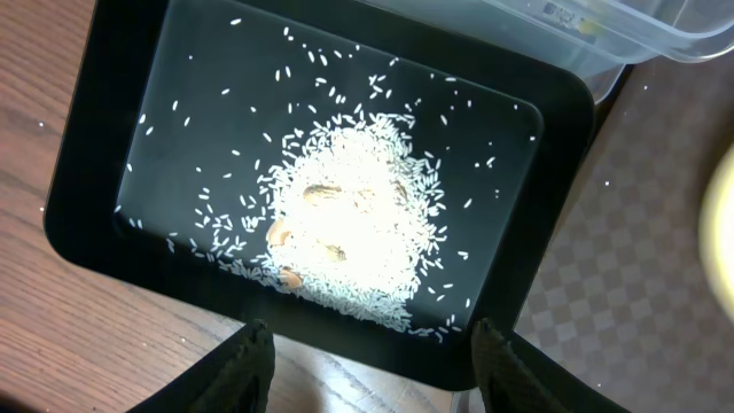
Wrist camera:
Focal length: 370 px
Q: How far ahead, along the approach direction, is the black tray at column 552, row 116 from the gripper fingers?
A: It's 153 mm.
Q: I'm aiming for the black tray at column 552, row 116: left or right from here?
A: Right.
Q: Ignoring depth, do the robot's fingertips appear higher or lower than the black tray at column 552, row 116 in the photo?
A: The robot's fingertips are lower in the photo.
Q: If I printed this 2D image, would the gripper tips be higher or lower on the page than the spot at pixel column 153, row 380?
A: The gripper tips are higher in the 2D image.
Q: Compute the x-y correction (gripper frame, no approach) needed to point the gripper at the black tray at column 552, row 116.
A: You'd move 110 mm to the right and 23 mm up.
